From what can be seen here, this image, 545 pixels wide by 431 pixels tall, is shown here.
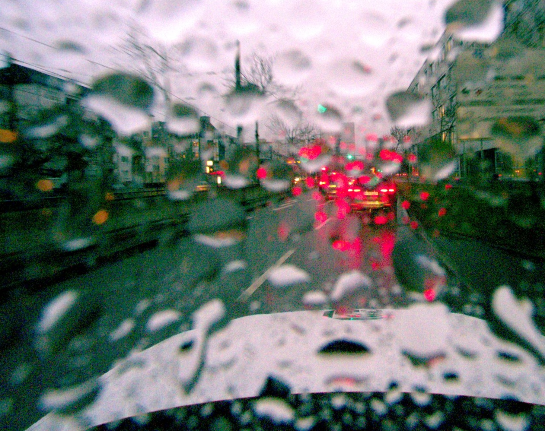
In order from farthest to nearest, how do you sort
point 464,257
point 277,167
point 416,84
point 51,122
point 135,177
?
point 135,177, point 51,122, point 277,167, point 416,84, point 464,257

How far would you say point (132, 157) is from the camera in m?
75.7

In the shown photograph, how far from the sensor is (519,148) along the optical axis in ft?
77.8

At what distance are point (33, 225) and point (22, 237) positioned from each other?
27 cm

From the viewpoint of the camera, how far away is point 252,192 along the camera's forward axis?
20.0 metres

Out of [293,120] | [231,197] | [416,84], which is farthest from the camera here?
[293,120]

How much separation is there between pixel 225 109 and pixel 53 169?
46.2 metres

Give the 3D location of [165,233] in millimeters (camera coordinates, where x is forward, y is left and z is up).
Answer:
(9883, 2522, -391)

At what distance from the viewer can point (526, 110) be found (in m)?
8.41

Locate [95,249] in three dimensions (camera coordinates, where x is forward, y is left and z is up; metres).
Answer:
(8.02, 3.30, -0.60)

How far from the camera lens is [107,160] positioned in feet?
224

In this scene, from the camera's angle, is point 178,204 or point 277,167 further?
point 277,167

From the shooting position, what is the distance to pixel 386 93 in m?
9.51

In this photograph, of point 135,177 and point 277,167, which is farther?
point 135,177

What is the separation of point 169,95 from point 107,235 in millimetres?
5700

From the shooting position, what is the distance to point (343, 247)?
39.8 ft

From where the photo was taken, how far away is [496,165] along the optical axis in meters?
27.8

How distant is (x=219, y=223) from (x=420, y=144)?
6873mm

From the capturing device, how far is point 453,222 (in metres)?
9.44

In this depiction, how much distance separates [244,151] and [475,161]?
3393 cm

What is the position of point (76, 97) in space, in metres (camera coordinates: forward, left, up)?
(59.91, 28.56, 17.73)

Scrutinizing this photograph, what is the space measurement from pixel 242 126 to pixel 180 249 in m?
11.5

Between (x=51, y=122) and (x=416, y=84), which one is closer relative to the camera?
(x=416, y=84)
